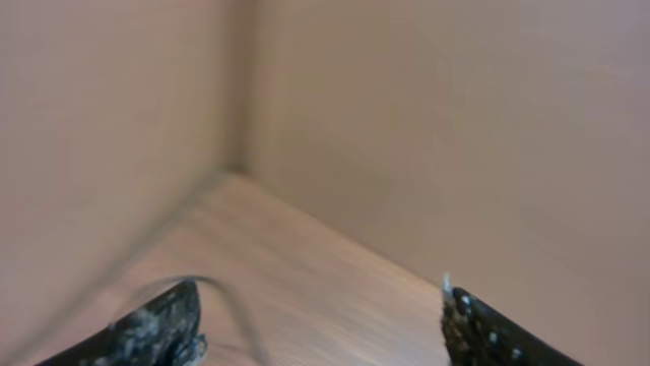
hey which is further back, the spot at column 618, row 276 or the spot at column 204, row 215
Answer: the spot at column 204, row 215
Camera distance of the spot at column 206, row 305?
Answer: 480 mm
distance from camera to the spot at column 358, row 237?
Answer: 601 mm
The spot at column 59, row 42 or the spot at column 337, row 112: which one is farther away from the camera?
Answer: the spot at column 337, row 112
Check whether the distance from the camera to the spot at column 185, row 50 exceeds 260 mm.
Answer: yes
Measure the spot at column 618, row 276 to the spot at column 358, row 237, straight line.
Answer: 362 mm
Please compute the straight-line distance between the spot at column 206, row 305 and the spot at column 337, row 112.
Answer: 336 mm
